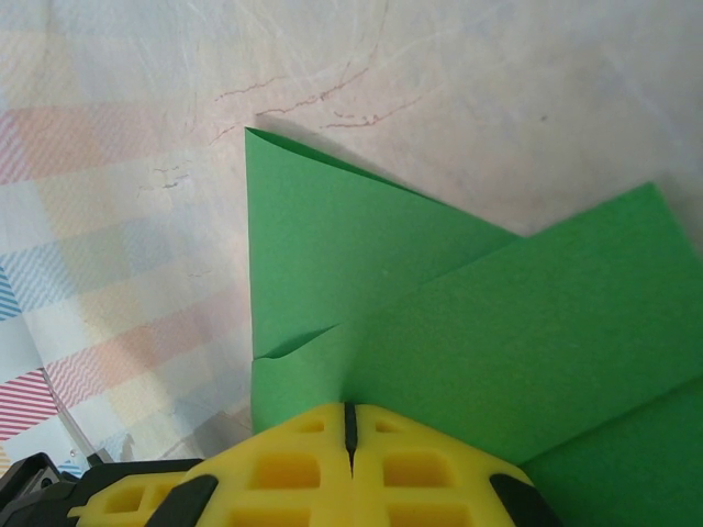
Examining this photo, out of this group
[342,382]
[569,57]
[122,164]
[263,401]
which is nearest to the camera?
[569,57]

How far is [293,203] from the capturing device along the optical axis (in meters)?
0.08

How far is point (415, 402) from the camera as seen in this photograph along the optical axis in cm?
7.7

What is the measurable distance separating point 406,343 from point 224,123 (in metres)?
0.06

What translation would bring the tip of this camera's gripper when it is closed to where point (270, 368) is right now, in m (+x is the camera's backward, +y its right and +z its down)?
(-0.015, -0.020, -0.009)

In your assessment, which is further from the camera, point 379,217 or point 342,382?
point 342,382

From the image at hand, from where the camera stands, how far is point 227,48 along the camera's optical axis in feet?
0.27

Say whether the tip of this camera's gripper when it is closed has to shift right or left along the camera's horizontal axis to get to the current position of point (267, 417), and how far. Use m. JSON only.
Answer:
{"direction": "left", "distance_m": 0.024}

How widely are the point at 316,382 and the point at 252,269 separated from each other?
0.03 m

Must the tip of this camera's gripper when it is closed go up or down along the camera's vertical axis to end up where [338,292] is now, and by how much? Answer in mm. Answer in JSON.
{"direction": "up", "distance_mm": 30}

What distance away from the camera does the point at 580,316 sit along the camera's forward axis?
5.2 centimetres

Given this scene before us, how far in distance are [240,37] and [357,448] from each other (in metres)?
0.08

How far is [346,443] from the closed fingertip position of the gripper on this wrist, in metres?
0.02

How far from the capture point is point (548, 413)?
59 mm

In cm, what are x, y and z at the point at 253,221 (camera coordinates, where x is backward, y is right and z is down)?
(-9.2, -2.0, -0.9)

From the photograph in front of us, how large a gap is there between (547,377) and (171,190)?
0.345ft

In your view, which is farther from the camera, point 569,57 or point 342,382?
point 342,382

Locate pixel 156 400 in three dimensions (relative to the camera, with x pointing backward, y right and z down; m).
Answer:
(-0.212, -0.094, 0.067)

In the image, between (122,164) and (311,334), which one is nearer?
(311,334)

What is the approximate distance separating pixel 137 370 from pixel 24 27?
155mm

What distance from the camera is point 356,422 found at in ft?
0.26

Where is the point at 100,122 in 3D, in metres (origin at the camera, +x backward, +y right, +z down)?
(-0.141, -0.081, -0.047)

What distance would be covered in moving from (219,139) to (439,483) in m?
0.08

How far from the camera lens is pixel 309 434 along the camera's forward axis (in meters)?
0.08

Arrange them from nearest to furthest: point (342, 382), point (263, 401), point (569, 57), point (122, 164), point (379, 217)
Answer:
point (569, 57)
point (379, 217)
point (342, 382)
point (263, 401)
point (122, 164)

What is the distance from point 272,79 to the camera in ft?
0.25

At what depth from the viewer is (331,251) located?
0.08 metres
